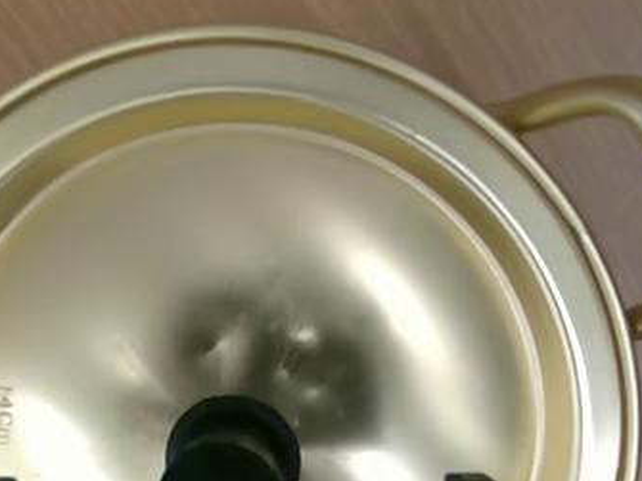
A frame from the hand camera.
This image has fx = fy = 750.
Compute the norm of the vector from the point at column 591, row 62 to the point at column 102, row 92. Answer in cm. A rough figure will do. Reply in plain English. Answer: Straight-line distance, the point at column 591, row 62 to the point at column 102, row 92: 14 cm.
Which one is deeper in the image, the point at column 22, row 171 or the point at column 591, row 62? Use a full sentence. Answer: Between the point at column 591, row 62 and the point at column 22, row 171, the more distant from the lens is the point at column 591, row 62.
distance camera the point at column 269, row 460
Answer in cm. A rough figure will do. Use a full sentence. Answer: Along the camera's viewing axis, the point at column 269, row 460 is 14 cm out.
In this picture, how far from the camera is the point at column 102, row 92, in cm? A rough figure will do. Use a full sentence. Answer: The point at column 102, row 92 lies at roughly 15 cm from the camera.
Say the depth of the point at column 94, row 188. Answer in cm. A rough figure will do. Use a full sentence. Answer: The scene depth at the point at column 94, row 188 is 16 cm.
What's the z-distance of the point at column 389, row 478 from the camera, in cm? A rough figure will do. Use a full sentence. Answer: Looking through the camera, the point at column 389, row 478 is about 16 cm away.
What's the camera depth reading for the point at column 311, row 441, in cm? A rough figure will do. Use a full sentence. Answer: Seen from the camera, the point at column 311, row 441 lies at a depth of 16 cm.
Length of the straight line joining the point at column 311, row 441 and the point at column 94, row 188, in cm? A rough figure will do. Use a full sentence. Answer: The point at column 311, row 441 and the point at column 94, row 188 are 7 cm apart.
